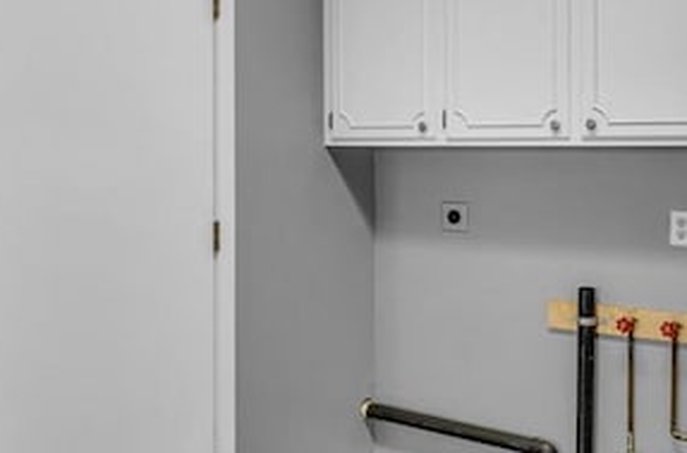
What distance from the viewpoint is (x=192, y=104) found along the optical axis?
2.44 metres

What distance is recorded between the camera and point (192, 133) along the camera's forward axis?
8.05 ft

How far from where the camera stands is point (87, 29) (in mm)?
2169

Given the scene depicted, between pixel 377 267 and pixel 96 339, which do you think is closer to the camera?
pixel 96 339

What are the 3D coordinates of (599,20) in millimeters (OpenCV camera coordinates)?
(753, -608, 2144)

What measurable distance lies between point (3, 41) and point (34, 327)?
70 cm

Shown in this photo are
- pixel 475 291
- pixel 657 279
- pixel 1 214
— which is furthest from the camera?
pixel 475 291

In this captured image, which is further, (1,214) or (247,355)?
(247,355)

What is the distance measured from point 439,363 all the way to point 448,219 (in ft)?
1.84

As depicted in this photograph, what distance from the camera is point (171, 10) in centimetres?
236

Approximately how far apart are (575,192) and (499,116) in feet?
1.49

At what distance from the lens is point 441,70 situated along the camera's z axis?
8.25 ft

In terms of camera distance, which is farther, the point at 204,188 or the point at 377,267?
the point at 377,267

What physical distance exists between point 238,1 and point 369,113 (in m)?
0.57

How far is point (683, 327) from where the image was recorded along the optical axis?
241 cm

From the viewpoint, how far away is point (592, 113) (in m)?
2.19

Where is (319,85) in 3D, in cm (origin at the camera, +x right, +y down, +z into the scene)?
(-8, -52, 283)

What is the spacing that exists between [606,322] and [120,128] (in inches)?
65.1

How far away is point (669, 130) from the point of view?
2056 millimetres

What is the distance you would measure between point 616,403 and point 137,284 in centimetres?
160

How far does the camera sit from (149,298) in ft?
7.89

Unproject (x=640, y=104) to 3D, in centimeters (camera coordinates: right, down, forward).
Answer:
(86, -35, 210)

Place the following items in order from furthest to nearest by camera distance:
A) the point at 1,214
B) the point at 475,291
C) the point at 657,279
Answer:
the point at 475,291, the point at 657,279, the point at 1,214
